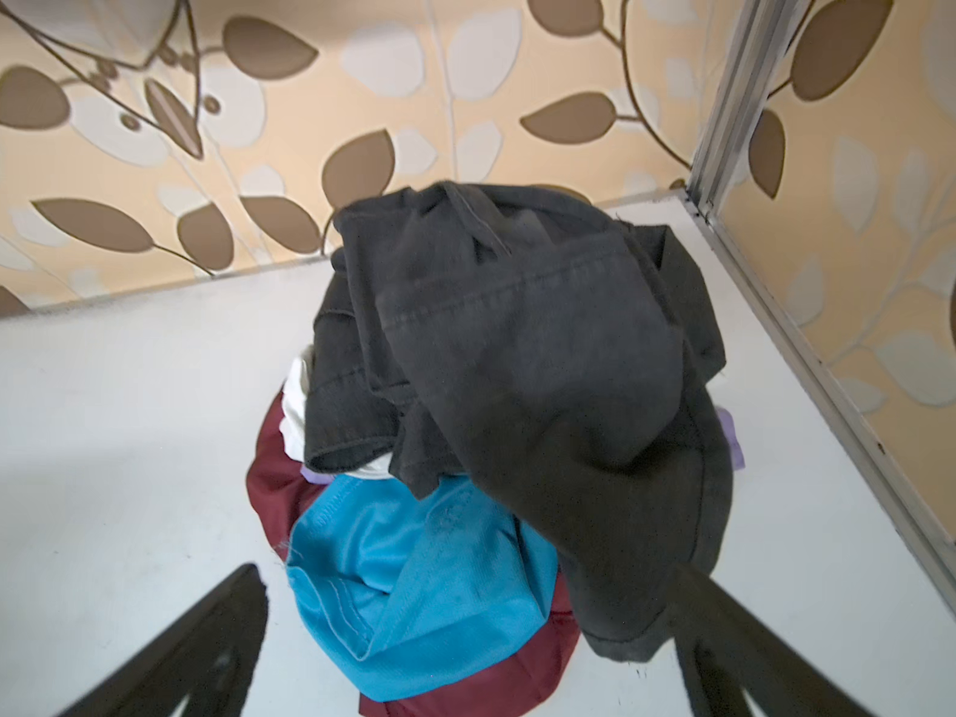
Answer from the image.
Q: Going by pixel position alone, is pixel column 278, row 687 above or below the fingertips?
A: In the picture, pixel column 278, row 687 is below the fingertips.
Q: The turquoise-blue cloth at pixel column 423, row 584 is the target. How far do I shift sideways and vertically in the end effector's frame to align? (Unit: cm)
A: The in-plane displacement from the gripper axis to the turquoise-blue cloth at pixel column 423, row 584 amounts to 2.3 cm to the left and 13.7 cm down.
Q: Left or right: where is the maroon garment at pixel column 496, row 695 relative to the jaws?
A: I'd say right.
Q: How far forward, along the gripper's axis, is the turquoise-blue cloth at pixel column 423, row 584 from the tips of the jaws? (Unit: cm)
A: 9.8 cm along the approach axis.
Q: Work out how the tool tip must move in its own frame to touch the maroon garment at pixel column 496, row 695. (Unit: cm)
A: In the end effector's own frame, reaching the maroon garment at pixel column 496, row 695 takes a move of 2.0 cm to the right, 19.9 cm down and 7.3 cm forward.
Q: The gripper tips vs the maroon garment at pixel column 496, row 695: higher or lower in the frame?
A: The gripper tips are higher in the frame.
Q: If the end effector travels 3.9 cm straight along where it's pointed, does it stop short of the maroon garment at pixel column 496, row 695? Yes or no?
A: Yes.
